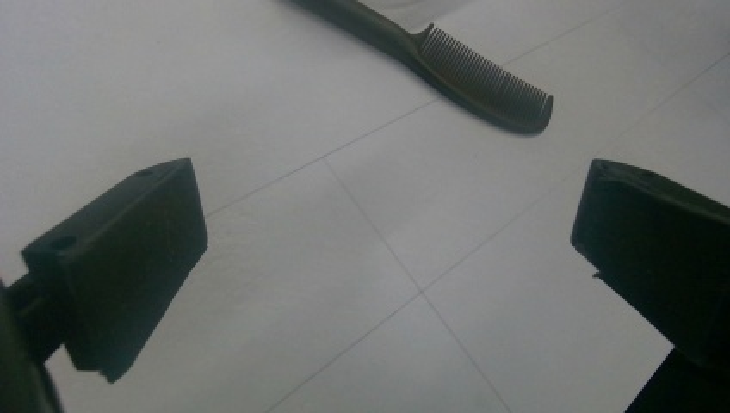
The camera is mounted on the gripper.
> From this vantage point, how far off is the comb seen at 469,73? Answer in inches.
around 10.2 in
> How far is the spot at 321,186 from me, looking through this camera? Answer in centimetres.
around 20.8 cm
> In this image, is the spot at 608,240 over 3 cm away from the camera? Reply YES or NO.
YES
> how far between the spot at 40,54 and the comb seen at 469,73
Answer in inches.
around 10.2 in
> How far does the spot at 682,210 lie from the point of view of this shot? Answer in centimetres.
around 6.4 cm
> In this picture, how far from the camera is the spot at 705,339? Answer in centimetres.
around 6.3 cm
